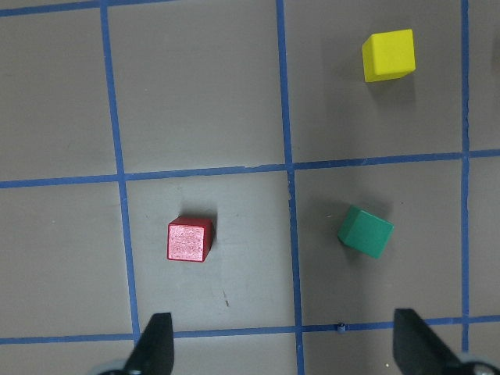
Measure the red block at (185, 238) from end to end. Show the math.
Real size ≈ 6.1 cm
Edge pixels: (168, 237), (211, 241)
Size in pixels = √((211 - 168)² + (241 - 237)²) = 43 px
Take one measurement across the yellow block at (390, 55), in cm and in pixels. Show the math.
Real size ≈ 6.3 cm
Edge pixels: (363, 59), (414, 52)
Size in pixels = √((414 - 363)² + (59 - 52)²) = 51 px
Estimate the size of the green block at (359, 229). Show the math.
Real size ≈ 6.0 cm
Edge pixels: (344, 222), (387, 242)
Size in pixels = √((387 - 344)² + (242 - 222)²) = 47 px
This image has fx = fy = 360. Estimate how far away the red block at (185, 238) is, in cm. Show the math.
Distance = focal length × real size / size in pixels = 360 × 6.1 / 43 = 51.1 cm
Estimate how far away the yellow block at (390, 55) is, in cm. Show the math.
Distance = focal length × real size / size in pixels = 360 × 6.3 / 51 = 44.5 cm
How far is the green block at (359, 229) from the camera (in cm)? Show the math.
Distance = focal length × real size / size in pixels = 360 × 6.0 / 47 = 46.0 cm
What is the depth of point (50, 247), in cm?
53.5
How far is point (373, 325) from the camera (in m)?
0.54
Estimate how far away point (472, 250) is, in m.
0.52
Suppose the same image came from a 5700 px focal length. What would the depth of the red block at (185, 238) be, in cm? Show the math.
Distance = focal length × real size / size in pixels = 5700 × 6.1 / 43 = 808.6 cm
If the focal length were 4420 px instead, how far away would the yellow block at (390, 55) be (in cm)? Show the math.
Distance = focal length × real size / size in pixels = 4420 × 6.3 / 51 = 546.0 cm
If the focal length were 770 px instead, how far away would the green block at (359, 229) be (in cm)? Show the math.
Distance = focal length × real size / size in pixels = 770 × 6.0 / 47 = 98.3 cm
